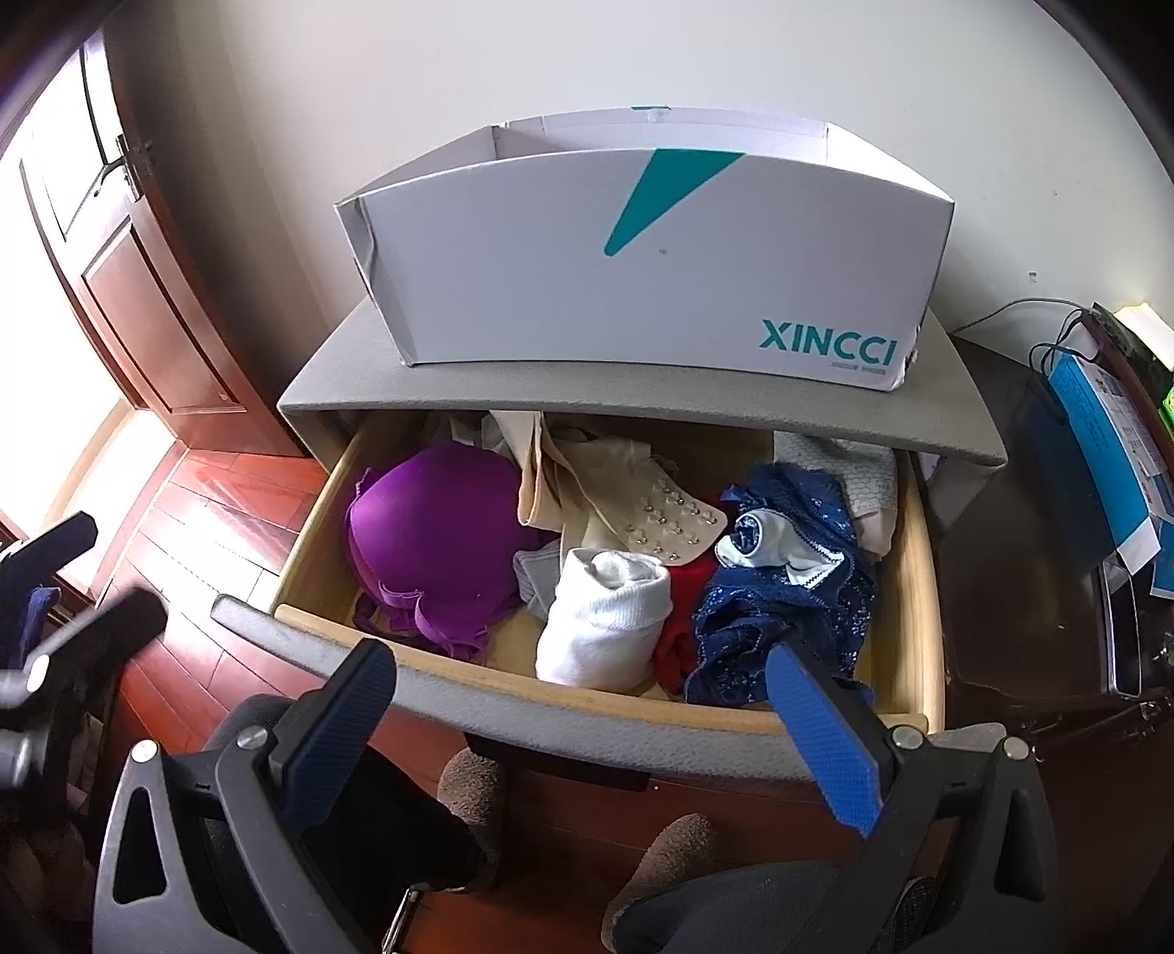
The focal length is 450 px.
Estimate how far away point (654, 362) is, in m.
0.228
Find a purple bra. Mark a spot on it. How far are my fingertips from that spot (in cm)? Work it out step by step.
Where the fingertips would meet: at (581, 631), depth ≈ 12.9 cm
Purple bra: at (434, 535), depth ≈ 27.7 cm
Forward = object depth - fingertip depth = 27.7 - 12.9 = 14.8 cm
Right of the fingertips ≈ -9.3 cm
Down from the fingertips ≈ -1.8 cm
Straight-line distance = sqrt(forward^2 + right^2 + down^2) = sqrt(14.8^2 + (-9.3)^2 + (-1.8)^2) = 17.6 cm
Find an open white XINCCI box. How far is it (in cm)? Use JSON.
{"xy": [646, 287], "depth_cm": 19.1}
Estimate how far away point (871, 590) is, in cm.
21.9
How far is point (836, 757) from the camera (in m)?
0.069
